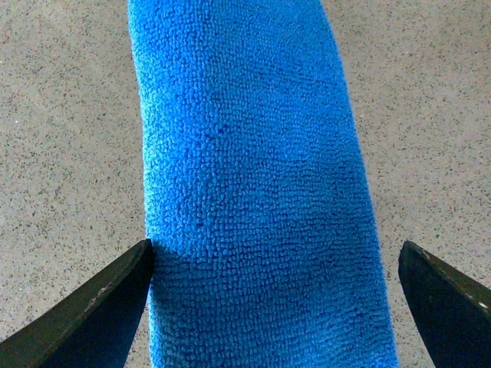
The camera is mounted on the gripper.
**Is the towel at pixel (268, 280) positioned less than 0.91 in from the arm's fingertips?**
yes

